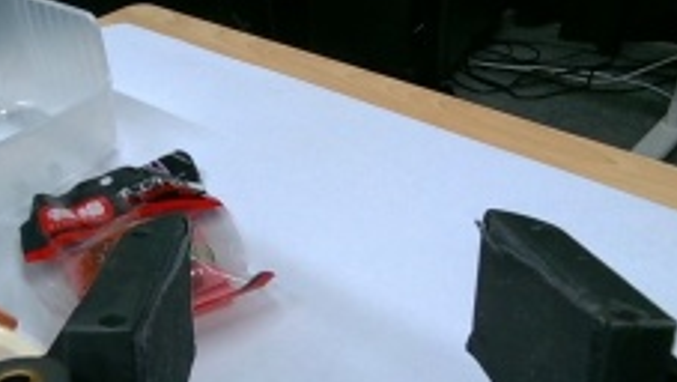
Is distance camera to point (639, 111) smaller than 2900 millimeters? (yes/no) yes
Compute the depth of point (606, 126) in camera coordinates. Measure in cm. Maybe 174.7 centimeters.
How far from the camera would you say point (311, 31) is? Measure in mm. The camera is 1792 millimeters from point (311, 31).
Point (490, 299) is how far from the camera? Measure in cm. About 9.8 centimeters.
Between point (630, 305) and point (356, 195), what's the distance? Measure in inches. It comes to 12.9 inches.
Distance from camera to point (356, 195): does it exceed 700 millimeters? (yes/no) no
